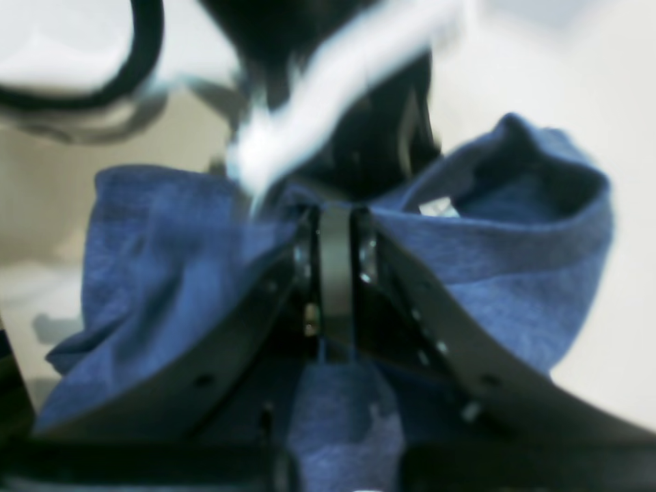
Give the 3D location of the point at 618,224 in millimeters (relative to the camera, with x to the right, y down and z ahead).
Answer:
(167, -12, 197)

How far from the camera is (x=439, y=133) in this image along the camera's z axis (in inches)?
7.47

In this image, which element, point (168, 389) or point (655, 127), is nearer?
point (168, 389)

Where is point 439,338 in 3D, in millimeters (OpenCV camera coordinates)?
(19, 16, 63)

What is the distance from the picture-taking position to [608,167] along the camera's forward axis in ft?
0.641

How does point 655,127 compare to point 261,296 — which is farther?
point 655,127

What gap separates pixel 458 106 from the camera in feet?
0.622

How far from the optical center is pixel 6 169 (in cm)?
19.9

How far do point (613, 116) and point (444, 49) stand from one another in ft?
0.342

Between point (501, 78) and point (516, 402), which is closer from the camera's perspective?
point (516, 402)

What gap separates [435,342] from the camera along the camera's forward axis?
63 mm

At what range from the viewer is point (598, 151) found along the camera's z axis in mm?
194

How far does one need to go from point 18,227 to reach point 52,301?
4.0 cm

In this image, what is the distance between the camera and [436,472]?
38 millimetres

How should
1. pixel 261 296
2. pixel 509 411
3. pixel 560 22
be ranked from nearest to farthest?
pixel 509 411, pixel 261 296, pixel 560 22

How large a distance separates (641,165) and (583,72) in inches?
2.51

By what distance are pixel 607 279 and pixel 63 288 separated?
0.965 feet

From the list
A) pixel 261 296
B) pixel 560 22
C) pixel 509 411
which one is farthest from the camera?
pixel 560 22

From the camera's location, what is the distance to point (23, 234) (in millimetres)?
202

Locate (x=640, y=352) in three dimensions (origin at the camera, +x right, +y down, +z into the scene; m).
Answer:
(0.186, 0.064, 0.203)

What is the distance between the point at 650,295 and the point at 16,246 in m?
0.347

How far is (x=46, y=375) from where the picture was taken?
208mm

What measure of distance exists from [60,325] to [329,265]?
18.1 centimetres
